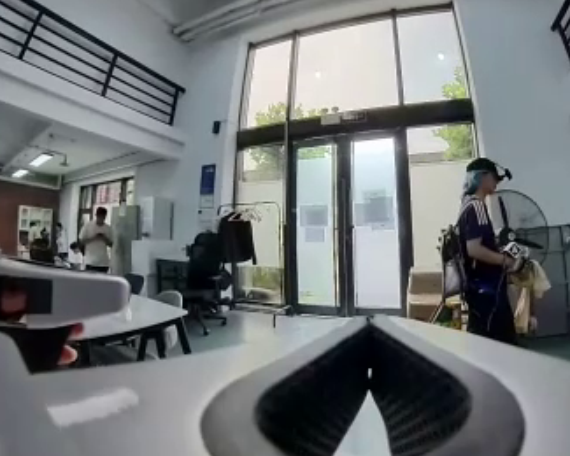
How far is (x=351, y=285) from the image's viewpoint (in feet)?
10.848

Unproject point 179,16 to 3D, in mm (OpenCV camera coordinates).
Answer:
(-2213, -3715, 4095)

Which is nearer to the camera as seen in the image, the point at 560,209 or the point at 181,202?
the point at 560,209

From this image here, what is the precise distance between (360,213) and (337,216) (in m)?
0.307

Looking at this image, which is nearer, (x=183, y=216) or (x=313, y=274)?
(x=313, y=274)

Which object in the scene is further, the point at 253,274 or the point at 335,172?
the point at 253,274

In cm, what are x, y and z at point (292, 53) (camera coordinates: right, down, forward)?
(-3.0, -277.2, 377.5)

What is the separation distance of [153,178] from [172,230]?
44.88 inches

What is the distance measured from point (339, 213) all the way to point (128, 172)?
4.519 m

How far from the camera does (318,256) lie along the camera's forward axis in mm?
3553

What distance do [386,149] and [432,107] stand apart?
0.811 m

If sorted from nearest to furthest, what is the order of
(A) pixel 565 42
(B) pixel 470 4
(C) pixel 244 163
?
(A) pixel 565 42 < (B) pixel 470 4 < (C) pixel 244 163

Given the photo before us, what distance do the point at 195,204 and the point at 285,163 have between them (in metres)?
1.551

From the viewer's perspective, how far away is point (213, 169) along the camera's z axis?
4070mm

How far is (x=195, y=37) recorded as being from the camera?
4.304 m

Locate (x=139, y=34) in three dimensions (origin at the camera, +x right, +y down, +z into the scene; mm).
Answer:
(-2618, -2984, 3679)

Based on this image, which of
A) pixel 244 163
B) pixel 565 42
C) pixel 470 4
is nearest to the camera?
pixel 565 42

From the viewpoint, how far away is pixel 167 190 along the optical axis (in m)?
4.601

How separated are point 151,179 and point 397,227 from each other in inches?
170.02

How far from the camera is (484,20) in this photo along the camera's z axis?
207.1 cm

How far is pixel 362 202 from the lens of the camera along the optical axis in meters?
3.251

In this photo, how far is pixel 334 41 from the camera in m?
3.453

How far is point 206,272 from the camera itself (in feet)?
11.525
